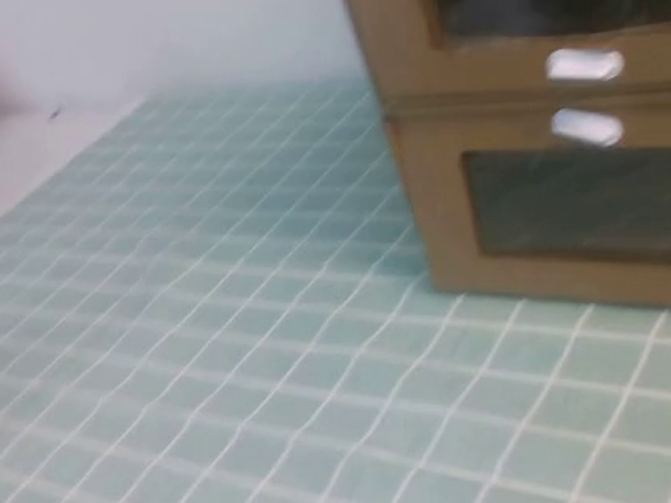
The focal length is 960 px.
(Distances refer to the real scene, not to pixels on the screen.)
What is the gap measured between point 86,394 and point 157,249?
0.198 meters

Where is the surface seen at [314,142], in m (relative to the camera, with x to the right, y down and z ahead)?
(-0.020, -0.109, 0.962)

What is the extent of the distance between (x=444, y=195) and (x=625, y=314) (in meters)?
0.133

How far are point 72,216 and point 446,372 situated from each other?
577 mm

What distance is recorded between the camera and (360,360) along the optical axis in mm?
635

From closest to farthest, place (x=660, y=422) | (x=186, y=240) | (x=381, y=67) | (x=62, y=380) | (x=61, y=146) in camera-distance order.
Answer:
(x=660, y=422) → (x=381, y=67) → (x=62, y=380) → (x=186, y=240) → (x=61, y=146)

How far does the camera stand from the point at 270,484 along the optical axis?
22.38 inches

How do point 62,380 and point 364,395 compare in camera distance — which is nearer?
point 364,395

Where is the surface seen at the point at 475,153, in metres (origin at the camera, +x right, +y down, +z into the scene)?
(0.083, -0.059, 0.572)

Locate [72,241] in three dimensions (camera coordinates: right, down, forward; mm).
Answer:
(-264, -9, 982)

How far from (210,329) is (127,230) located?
0.827 feet

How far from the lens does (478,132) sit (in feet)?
1.821

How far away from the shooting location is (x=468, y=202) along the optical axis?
593 millimetres

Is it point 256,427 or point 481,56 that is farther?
point 256,427

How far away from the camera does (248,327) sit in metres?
0.724

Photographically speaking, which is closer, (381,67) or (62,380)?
(381,67)

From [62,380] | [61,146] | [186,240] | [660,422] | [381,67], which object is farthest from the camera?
[61,146]

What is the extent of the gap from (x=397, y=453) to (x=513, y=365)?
8.9 cm

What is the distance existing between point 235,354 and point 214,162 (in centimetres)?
36.2

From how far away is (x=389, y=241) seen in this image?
750mm

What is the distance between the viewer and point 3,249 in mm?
1030

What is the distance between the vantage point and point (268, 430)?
2.005ft

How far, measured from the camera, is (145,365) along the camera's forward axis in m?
0.735
